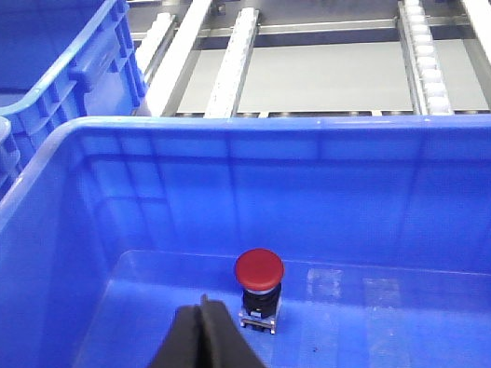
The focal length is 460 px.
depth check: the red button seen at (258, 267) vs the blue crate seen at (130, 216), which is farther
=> The blue crate.
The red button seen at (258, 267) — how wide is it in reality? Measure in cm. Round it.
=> 4cm.
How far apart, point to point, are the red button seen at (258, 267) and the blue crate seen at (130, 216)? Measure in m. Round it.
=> 0.15m.
